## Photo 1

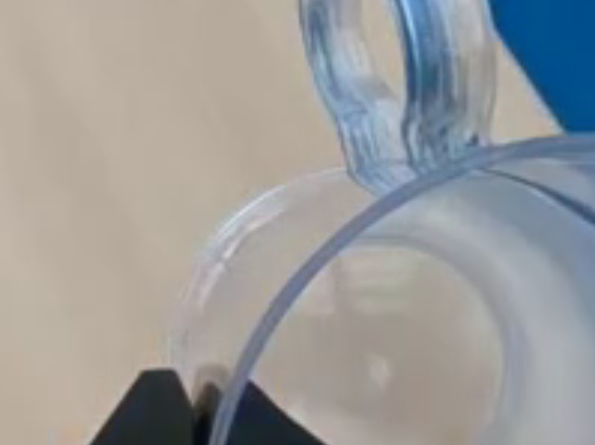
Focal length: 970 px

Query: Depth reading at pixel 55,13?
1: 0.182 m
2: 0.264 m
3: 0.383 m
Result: 2: 0.264 m
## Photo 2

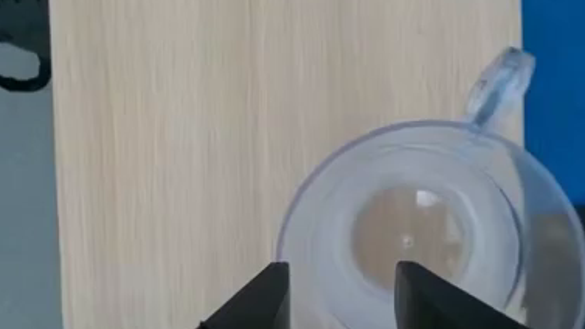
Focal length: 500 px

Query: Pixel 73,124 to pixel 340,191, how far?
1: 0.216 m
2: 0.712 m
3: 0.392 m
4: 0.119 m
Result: 4: 0.119 m
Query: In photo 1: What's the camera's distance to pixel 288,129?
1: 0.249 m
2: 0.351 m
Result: 1: 0.249 m
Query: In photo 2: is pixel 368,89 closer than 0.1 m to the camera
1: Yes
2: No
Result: 2: No
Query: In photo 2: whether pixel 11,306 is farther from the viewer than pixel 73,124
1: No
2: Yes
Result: 2: Yes
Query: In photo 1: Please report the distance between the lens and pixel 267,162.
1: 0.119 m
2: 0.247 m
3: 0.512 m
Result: 2: 0.247 m
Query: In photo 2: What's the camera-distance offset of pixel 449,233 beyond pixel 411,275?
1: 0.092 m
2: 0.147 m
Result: 1: 0.092 m
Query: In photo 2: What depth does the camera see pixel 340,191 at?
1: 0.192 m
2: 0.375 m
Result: 1: 0.192 m
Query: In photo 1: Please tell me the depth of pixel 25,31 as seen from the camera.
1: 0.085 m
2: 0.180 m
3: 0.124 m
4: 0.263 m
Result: 4: 0.263 m
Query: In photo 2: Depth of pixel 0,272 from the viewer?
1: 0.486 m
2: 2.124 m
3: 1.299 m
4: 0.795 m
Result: 3: 1.299 m
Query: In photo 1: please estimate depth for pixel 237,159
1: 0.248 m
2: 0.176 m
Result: 1: 0.248 m
